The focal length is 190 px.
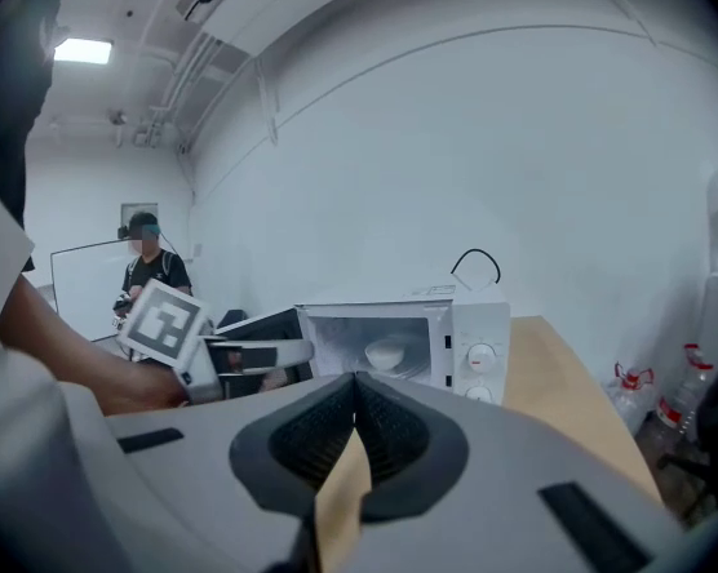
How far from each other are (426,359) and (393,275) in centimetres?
48.3

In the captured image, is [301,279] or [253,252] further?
[253,252]

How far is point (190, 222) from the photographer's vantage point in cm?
184.0

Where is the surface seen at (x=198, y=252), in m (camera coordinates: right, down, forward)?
(-1.906, -0.384, 1.908)

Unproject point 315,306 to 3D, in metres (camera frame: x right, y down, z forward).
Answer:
(-0.092, 0.043, 0.408)

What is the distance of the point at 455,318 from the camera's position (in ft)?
0.803

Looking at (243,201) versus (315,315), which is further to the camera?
(243,201)

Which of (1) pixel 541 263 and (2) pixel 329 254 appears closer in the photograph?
(1) pixel 541 263

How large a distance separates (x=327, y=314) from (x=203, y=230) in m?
2.233

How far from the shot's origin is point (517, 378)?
36.4 centimetres

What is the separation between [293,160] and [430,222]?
0.882 meters

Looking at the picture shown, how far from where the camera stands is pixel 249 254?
1377mm

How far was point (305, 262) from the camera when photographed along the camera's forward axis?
1.111 meters

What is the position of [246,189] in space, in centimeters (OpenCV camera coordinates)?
(-86.7, -73.7, 126.7)

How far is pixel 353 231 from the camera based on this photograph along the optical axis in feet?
3.025

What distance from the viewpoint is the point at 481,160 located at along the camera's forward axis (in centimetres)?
59.4

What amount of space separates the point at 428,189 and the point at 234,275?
164.9cm

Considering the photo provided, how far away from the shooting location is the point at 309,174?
3.194 ft

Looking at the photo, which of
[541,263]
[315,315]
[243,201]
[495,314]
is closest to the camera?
[495,314]

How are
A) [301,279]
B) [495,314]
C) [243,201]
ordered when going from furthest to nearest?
[243,201] → [301,279] → [495,314]

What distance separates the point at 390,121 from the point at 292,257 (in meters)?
0.909

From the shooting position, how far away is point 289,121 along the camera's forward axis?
963 mm

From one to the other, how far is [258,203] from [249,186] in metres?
0.190
